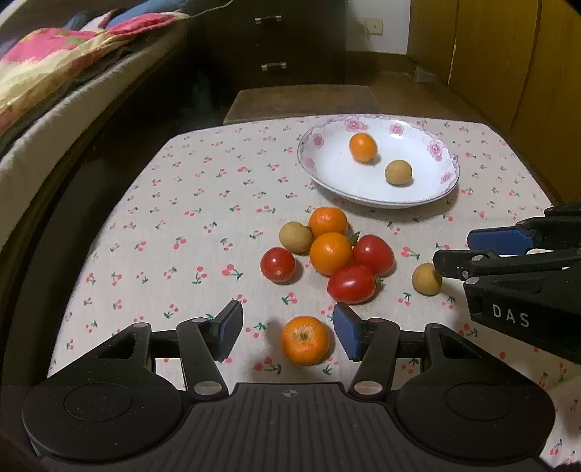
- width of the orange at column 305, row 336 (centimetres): 3.3
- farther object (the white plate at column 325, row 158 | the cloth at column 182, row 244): white plate
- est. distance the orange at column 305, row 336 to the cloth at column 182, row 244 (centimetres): 15.6
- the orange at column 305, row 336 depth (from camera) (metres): 0.172
